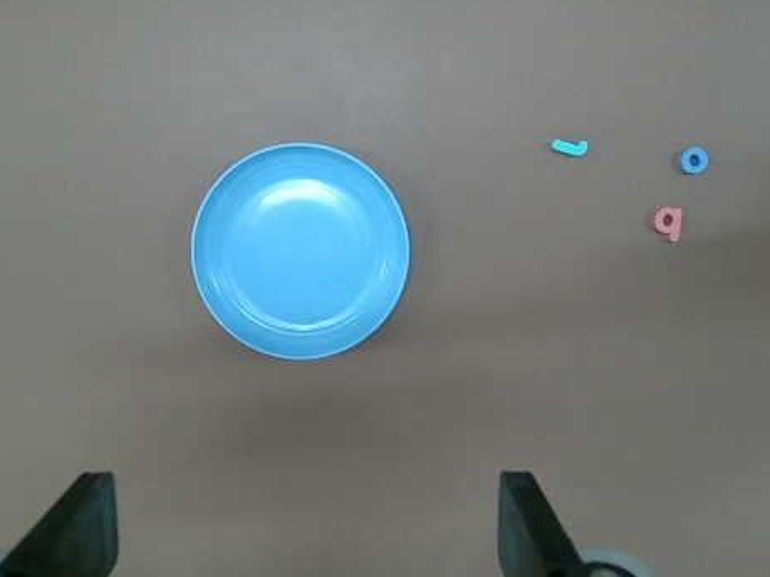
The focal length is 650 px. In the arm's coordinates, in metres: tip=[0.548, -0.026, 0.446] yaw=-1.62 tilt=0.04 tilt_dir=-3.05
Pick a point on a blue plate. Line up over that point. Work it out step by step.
Blue plate: pixel (299, 232)
Spot straight below the gripper: (337, 246)
Error right in the image ≈ -0.035 m
Error up in the image ≈ 0.014 m
Image right, in the arm's axes = (cos(yaw), sin(yaw)) = (cos(-1.62), sin(-1.62)) = (-0.049, -0.999)
Image up, in the arm's axes = (-sin(yaw), cos(yaw)) = (0.999, -0.049)
Move = error right × image right + error up × image up = -0.035 × (-0.049, -0.999) + 0.014 × (0.999, -0.049) = (0.016, 0.034) m
New position = tip + move = (0.548, -0.026) + (0.016, 0.034) = (0.564, 0.008) m
Distance to move = √(0.016² + 0.034²) = 0.038 m
Lined up before moving (within 0.02 m)? 0.038 ≥ 0.02, so no
